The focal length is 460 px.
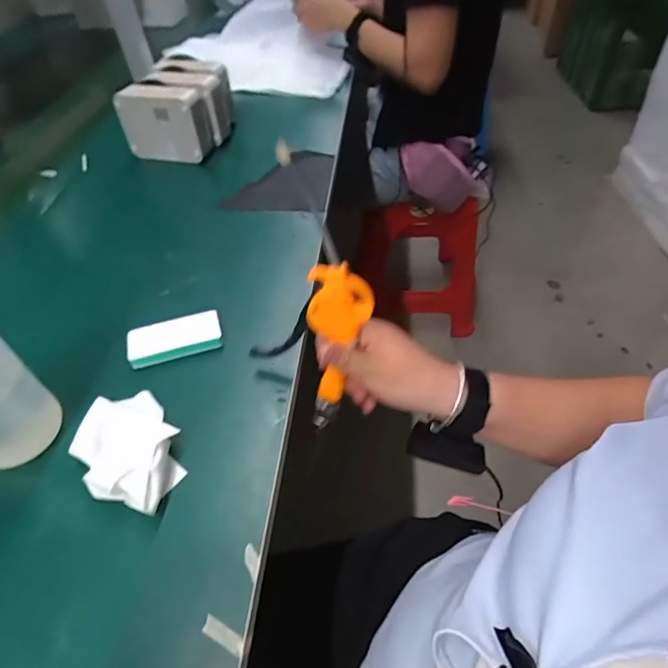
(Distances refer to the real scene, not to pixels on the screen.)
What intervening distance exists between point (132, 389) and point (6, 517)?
0.14 m

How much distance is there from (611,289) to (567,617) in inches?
59.18

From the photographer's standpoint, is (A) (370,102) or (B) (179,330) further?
(A) (370,102)

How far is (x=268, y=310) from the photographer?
1.631ft

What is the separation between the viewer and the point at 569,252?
146.2cm

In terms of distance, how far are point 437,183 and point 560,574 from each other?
0.90 metres

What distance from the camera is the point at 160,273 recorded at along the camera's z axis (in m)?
0.54

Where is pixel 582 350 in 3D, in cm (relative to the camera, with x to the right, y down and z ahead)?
(79.7, 5.2, 147.5)

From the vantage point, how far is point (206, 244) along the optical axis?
0.56 metres

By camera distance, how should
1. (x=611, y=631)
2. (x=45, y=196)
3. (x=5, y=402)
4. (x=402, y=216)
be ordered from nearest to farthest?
(x=611, y=631), (x=5, y=402), (x=45, y=196), (x=402, y=216)

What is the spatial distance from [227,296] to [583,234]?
1359mm

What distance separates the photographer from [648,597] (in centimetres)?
20.8

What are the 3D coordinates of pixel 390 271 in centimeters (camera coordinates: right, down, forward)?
(18.5, -20.3, 149.5)

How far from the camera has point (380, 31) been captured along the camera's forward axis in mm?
807

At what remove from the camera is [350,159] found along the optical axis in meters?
1.10

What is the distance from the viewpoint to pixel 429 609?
15.38 inches

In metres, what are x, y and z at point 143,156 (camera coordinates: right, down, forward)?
(-0.300, -0.280, 0.722)

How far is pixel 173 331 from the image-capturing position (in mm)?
469

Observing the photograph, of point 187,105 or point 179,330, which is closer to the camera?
point 179,330

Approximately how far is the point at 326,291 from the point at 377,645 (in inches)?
12.00

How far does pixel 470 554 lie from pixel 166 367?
0.34 meters

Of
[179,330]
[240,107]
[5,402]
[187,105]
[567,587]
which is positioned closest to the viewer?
[567,587]

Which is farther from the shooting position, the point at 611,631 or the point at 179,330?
the point at 179,330
